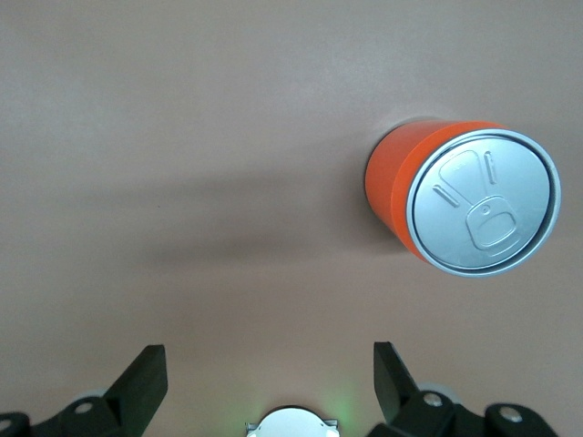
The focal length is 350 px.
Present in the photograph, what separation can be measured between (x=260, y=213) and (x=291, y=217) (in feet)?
0.172

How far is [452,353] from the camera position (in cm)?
66.4

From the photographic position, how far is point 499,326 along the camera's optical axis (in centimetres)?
64.6

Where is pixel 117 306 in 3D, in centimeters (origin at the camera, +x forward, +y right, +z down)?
(64.5, -32.4, 15.9)

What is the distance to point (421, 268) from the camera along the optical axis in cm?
61.7

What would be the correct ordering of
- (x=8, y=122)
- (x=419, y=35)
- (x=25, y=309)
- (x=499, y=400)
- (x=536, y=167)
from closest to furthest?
(x=536, y=167), (x=419, y=35), (x=8, y=122), (x=25, y=309), (x=499, y=400)

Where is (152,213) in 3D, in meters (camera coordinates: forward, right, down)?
(0.595, -0.239, -0.011)

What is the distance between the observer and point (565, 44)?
517 mm

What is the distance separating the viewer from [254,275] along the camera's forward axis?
2.049ft

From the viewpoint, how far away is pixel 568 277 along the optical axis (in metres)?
0.618

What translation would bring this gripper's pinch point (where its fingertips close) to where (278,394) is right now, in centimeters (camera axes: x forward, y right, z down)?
(53.1, -2.0, 28.7)

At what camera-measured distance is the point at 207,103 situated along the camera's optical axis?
21.50 inches

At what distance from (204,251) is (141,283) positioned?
13.4 cm

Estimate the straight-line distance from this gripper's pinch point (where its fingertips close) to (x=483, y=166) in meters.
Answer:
0.314

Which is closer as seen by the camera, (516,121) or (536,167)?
(536,167)

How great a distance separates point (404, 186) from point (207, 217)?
0.340 m

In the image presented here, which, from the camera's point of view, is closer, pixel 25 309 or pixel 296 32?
pixel 296 32

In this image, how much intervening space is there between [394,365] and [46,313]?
73.4 cm

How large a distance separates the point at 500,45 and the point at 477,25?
1.81 inches

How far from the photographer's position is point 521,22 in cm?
51.0

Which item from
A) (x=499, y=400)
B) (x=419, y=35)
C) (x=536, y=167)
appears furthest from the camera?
(x=499, y=400)

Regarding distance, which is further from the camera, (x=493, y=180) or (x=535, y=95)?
(x=535, y=95)

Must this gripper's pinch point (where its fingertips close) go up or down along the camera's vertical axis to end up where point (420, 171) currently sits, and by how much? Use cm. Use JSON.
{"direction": "up", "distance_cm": 11.1}

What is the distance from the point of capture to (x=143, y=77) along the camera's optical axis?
0.536m

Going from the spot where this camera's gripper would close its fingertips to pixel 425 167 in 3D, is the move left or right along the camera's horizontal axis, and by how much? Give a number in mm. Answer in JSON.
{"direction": "right", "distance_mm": 150}

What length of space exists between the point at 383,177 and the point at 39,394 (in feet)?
2.575

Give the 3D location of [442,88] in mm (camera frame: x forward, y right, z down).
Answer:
(536, 227, -201)
